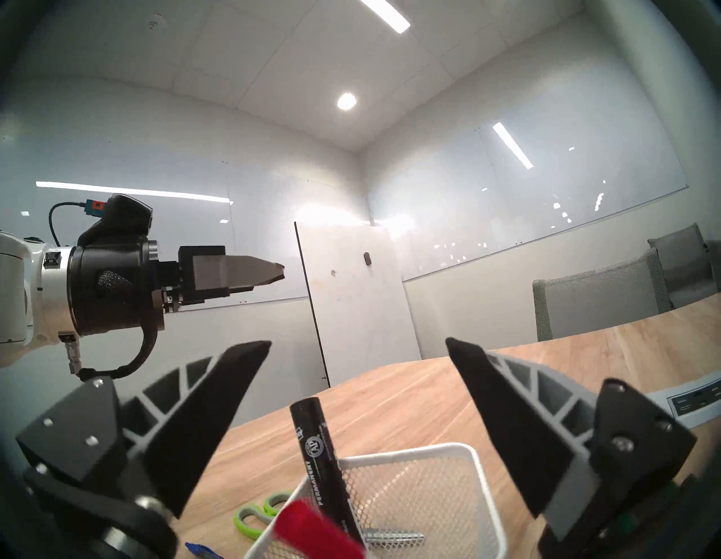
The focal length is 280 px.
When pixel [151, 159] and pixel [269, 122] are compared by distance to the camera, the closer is pixel [151, 159].
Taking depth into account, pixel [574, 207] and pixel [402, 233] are 168 cm apart.
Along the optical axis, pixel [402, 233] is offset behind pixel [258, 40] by 134 cm.
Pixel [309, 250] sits 222 cm from the camera.
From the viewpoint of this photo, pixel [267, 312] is 211 cm away.
